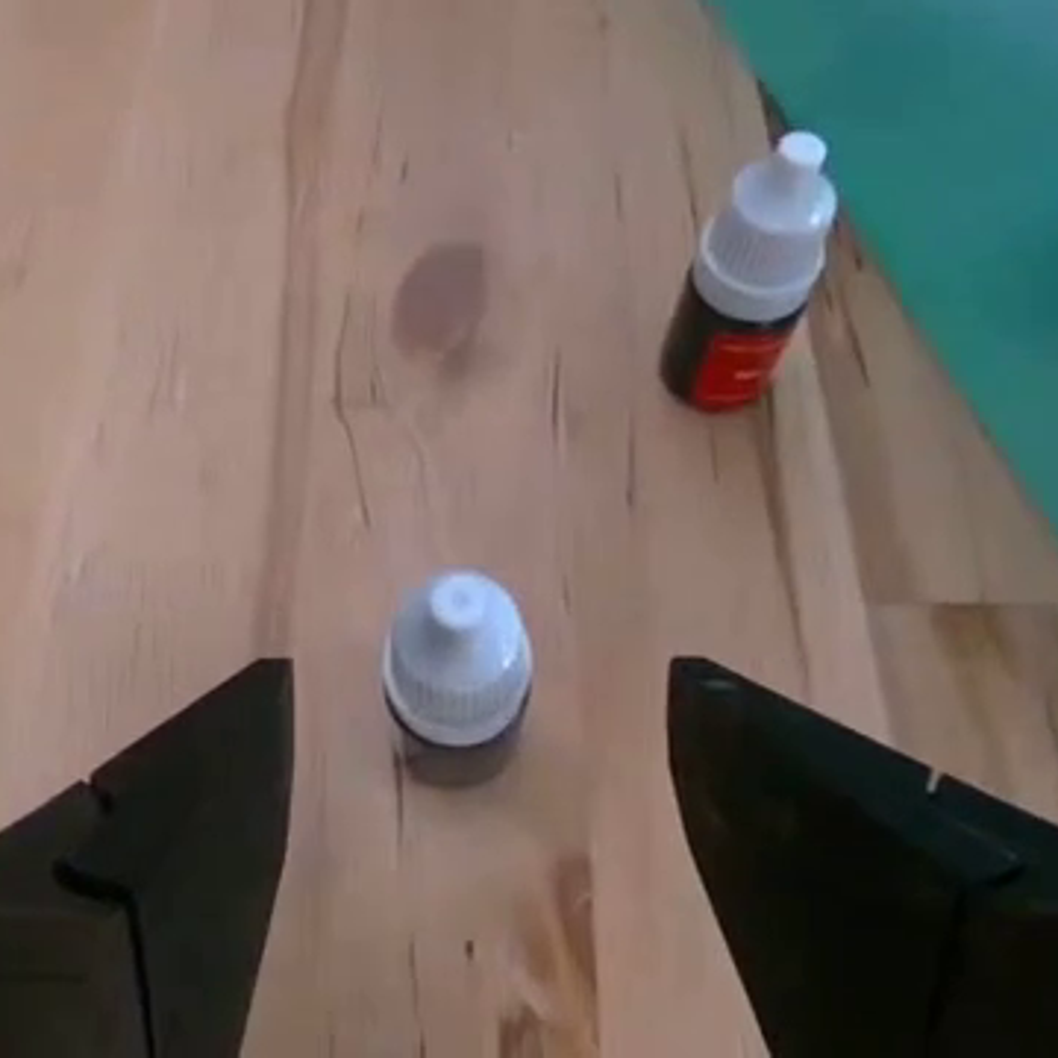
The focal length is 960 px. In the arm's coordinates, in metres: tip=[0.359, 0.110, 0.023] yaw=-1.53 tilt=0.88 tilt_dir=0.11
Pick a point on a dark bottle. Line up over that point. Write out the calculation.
Dark bottle: pixel (456, 674)
Spot straight below the gripper: (494, 696)
Error right in the picture ≈ -0.004 m
Error up in the picture ≈ 0.000 m
Picture right, in the arm's axes = (cos(yaw), sin(yaw)) = (cos(-1.53), sin(-1.53)) = (0.041, -0.999)
Picture up, in the arm's axes = (-sin(yaw), cos(yaw)) = (0.999, 0.041)
Move = error right * picture right + error up * picture up = -0.004 * (0.041, -0.999) + 0.000 * (0.999, 0.041) = (0.000, 0.004) m
Goal = tip + move = (0.359, 0.110) + (0.000, 0.004) = (0.359, 0.114) m
Distance to move = sqrt(0.000^2 + 0.004^2) = 0.004 m
Lined up before moving (within 0.02 m)? 0.004 < 0.02, so yes
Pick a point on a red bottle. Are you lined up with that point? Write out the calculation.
Red bottle: pixel (742, 286)
Spot straight below the gripper: (494, 696)
Error right in the picture ≈ 0.039 m
Error up in the picture ≈ 0.062 m
Picture right, in the arm's axes = (cos(yaw), sin(yaw)) = (cos(-1.53), sin(-1.53)) = (0.041, -0.999)
Picture up, in the arm's axes = (-sin(yaw), cos(yaw)) = (0.999, 0.041)
Move = error right * picture right + error up * picture up = 0.039 * (0.041, -0.999) + 0.062 * (0.999, 0.041) = (0.064, -0.036) m
Goal = tip + move = (0.359, 0.110) + (0.064, -0.036) = (0.423, 0.074) m
Distance to move = sqrt(0.064^2 + (-0.036)^2) = 0.073 m
Lined up (within 0.02 m)? 0.073 >= 0.02, so no
